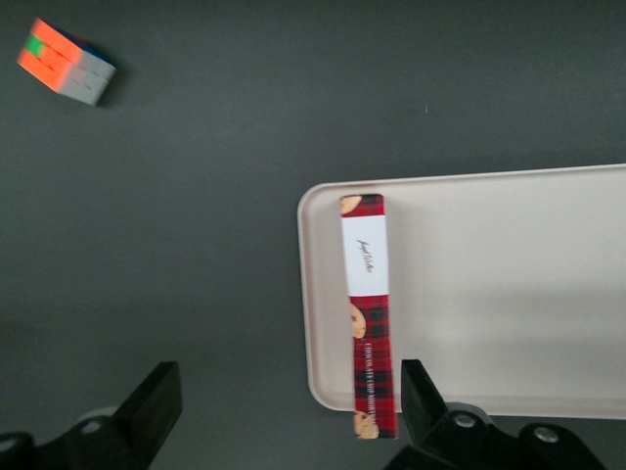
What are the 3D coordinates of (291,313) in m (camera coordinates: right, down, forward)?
(-0.028, 0.085, 0.437)

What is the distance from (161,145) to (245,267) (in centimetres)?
17.3

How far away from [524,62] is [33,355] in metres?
0.679

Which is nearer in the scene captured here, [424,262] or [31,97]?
[424,262]

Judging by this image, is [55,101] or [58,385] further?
[58,385]

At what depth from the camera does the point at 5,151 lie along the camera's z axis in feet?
1.553

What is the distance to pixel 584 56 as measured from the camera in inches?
14.25

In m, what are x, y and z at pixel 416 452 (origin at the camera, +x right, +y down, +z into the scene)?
(0.022, 0.048, 0.084)

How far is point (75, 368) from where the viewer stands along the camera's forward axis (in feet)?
1.616

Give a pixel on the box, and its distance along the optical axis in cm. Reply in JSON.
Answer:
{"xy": [370, 311], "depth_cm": 33.9}

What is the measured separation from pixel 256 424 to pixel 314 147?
13.22 inches

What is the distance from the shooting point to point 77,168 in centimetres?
46.1

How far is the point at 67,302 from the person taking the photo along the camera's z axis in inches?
19.04

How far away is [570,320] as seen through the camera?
0.389 metres

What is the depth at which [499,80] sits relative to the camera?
1.235 feet

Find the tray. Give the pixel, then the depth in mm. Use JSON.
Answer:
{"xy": [508, 293], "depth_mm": 396}

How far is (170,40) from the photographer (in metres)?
0.425

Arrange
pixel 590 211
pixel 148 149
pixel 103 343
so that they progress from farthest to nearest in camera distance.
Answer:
pixel 103 343 > pixel 148 149 > pixel 590 211

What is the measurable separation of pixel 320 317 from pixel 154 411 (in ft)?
1.026
